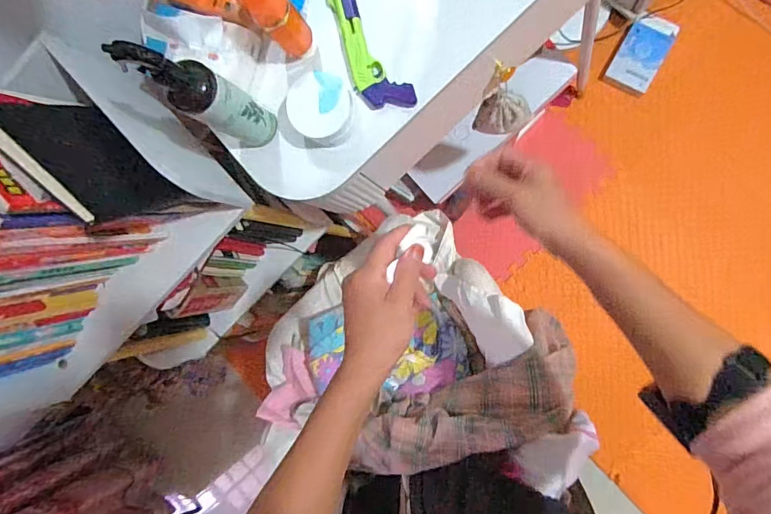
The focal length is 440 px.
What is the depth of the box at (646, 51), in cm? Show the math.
Edges: (660, 18), (621, 88)
Physical size: about 21.9 cm
Size in pixels = sqrt((660 - 621)^2 + (88 - 18)^2) = 80 px
Distance from the camera = focal length * physical size / size in pixels = 440 * 21.9 / 80 = 120.5 cm
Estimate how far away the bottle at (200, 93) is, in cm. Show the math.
Edges: (112, 41), (273, 137)
Physical size: about 20.4 cm
Size in pixels = sqrt((273 - 112)^2 + (137 - 41)^2) = 187 px
Distance from the camera = focal length * physical size / size in pixels = 440 * 20.4 / 187 = 48.0 cm
